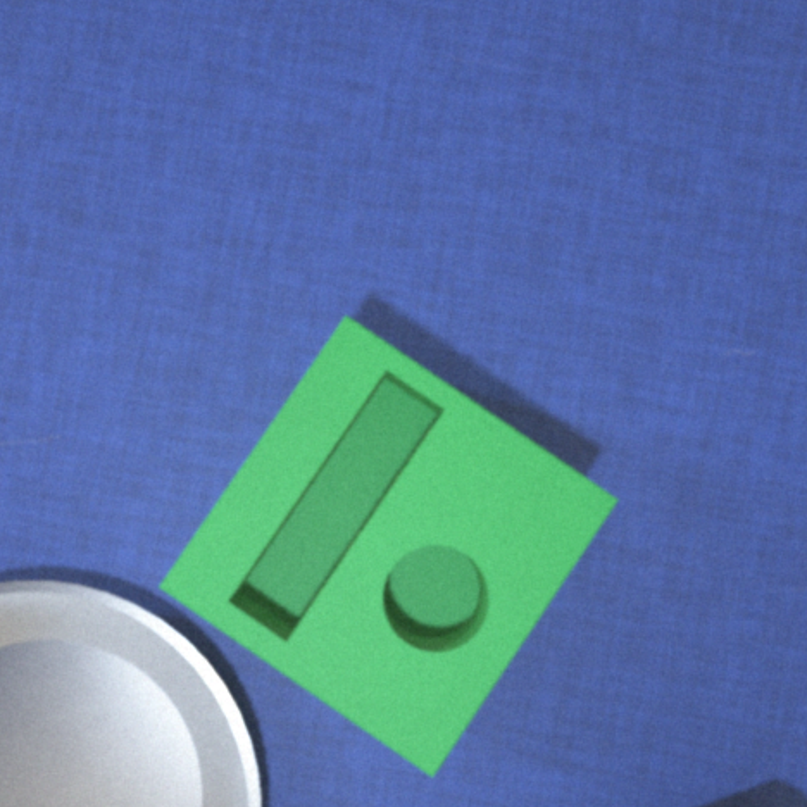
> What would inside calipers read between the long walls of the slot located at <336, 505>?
17 millimetres.
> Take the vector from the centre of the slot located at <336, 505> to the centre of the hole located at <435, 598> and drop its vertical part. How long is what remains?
33 millimetres.
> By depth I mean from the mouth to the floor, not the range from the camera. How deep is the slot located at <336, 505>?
20 millimetres.
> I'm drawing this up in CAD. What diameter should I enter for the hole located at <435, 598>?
26 millimetres.
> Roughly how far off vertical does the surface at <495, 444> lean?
90°.
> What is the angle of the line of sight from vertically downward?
5°.
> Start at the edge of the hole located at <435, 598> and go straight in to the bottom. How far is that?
20 millimetres.
